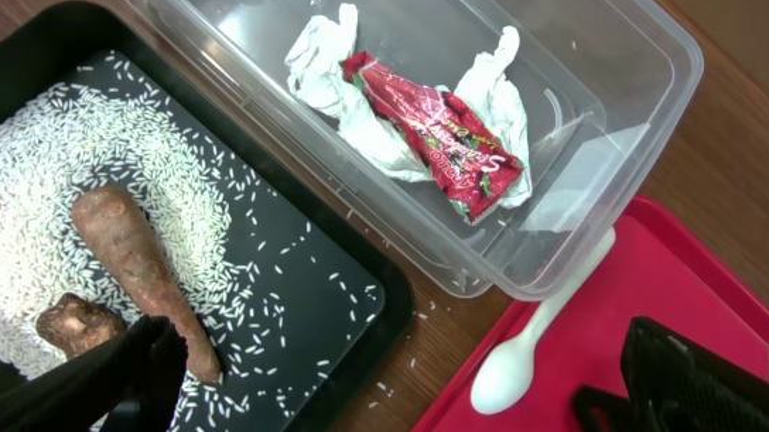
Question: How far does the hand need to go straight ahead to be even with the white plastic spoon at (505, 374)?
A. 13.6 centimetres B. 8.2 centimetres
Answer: A.

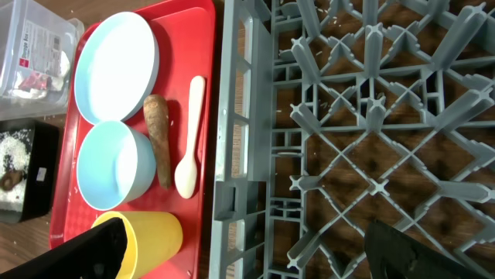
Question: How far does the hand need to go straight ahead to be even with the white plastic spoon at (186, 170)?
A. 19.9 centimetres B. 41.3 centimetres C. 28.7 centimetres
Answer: A.

